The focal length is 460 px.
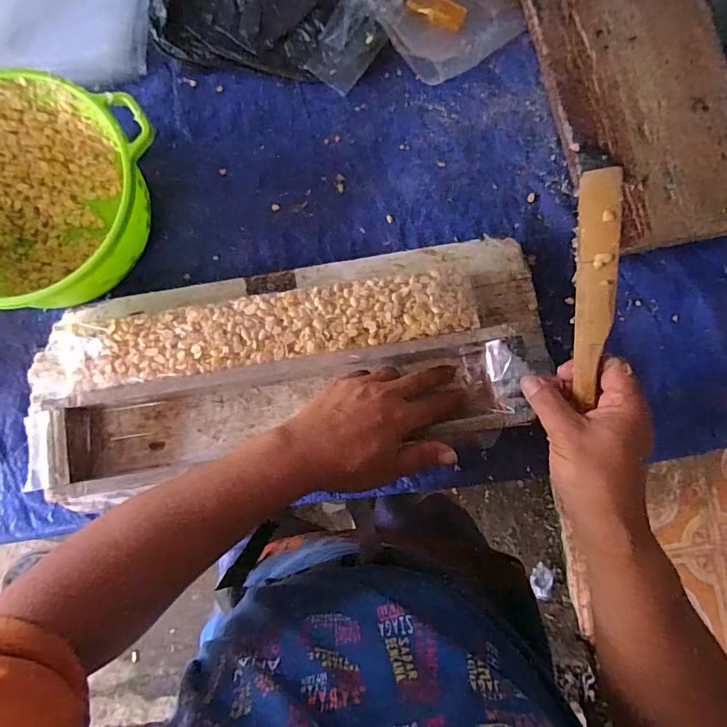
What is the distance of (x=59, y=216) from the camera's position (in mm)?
475

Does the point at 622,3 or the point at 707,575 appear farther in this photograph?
the point at 707,575

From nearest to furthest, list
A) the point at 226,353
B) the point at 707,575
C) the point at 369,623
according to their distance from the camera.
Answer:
the point at 369,623 → the point at 226,353 → the point at 707,575

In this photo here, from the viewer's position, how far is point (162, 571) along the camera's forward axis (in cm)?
31.3

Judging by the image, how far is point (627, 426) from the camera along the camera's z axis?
12.80 inches

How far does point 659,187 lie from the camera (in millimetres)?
460

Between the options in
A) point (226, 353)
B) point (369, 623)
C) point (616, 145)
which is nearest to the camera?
point (369, 623)

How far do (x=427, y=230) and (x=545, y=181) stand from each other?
0.135 meters

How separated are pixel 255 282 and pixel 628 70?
1.440ft

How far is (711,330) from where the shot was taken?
0.462m

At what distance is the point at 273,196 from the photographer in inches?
19.23

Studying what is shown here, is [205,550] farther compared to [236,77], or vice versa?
[236,77]

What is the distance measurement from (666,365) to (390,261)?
0.966 ft

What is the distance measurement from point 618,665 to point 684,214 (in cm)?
40.8

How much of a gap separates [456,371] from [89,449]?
34.6 cm

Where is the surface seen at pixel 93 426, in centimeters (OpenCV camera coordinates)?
(-25.0, 5.8, 42.9)

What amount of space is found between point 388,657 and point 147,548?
6.68 inches

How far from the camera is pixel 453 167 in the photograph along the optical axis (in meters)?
0.490

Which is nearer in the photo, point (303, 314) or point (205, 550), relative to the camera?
point (205, 550)

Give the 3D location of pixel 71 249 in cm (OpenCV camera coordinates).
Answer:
(-30.1, -11.8, 47.7)

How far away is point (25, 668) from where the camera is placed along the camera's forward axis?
0.244 metres

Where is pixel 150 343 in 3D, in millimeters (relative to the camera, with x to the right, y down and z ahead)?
(-189, -18, 412)

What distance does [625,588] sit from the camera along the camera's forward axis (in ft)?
1.040
